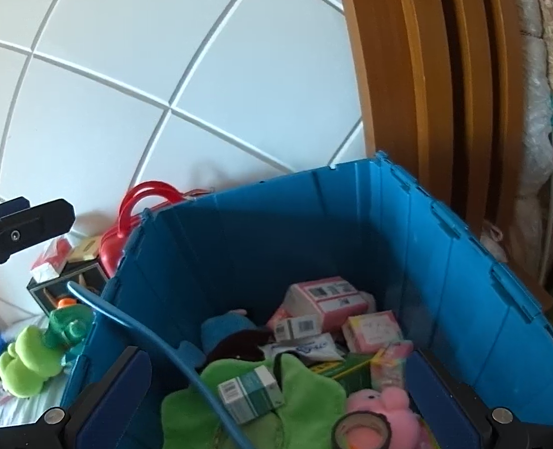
Give the 3D distance separating the green frog plush at 29,363 and the long blue shoehorn-like stick at 164,348. (in millimeters)
509 mm

what is distance of the long blue shoehorn-like stick at 164,348 to the camera
(in millimeters)
283 mm

Estimate the camera's range to the tape roll at 360,438. (in millimeters)
218 mm

distance from the pink plush pig at 380,408 to the tape roll at 360,438 in millimeters?
49 mm

How far is point 145,92 from me, looking through this camera in millimeters?
620 mm

